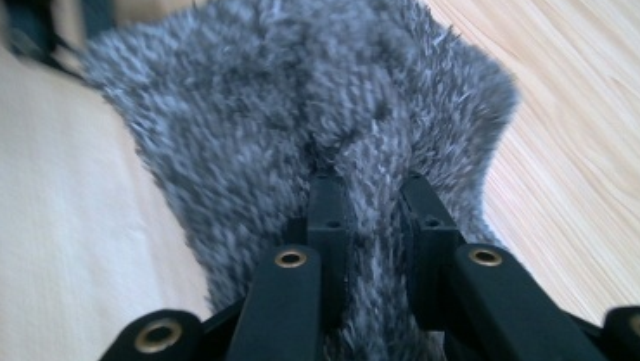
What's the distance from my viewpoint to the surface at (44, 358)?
~16.2 centimetres
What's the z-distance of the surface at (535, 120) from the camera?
~24.4 centimetres
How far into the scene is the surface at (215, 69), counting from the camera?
~12.4 centimetres
